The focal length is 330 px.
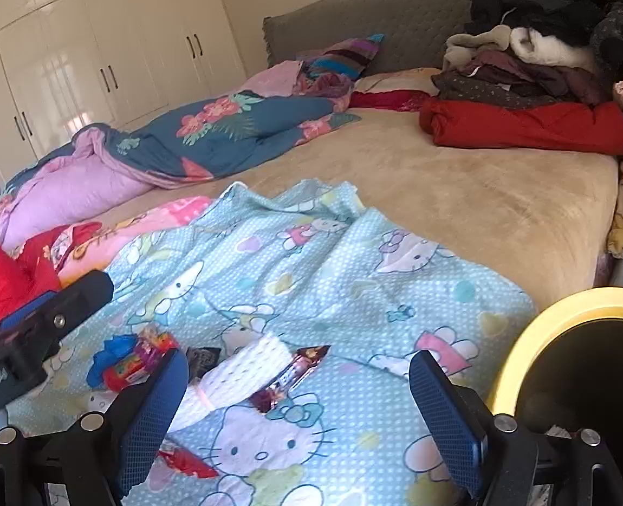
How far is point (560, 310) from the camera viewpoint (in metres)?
0.210

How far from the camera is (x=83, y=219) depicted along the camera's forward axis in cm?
99.3

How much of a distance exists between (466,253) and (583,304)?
16.7 cm

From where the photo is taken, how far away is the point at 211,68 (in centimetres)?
257.7

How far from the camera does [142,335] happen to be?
0.320m

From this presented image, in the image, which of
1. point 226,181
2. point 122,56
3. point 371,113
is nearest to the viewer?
point 226,181

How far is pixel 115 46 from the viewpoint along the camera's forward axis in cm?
197.1

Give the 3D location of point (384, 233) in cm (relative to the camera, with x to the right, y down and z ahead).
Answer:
(9.1, -2.4, 40.4)

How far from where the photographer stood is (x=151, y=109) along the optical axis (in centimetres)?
238.5

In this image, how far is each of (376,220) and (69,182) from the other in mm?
1110

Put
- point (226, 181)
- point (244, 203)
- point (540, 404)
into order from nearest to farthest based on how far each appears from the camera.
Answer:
point (540, 404) → point (244, 203) → point (226, 181)

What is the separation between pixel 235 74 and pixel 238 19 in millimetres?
554

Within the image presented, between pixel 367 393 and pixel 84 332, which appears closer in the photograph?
pixel 367 393

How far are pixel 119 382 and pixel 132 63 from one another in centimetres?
281.0

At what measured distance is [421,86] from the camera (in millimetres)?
1110

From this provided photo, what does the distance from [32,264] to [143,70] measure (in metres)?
2.392

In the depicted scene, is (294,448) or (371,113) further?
(371,113)

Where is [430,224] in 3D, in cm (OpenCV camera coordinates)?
(16.4, -4.1, 43.9)

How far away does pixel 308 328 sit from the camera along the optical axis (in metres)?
0.321

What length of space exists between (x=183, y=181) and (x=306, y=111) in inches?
17.69

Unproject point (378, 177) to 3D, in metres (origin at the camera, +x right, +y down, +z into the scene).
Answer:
(0.129, -0.145, 0.617)

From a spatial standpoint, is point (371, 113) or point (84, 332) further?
point (371, 113)

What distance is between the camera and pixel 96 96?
203.6cm
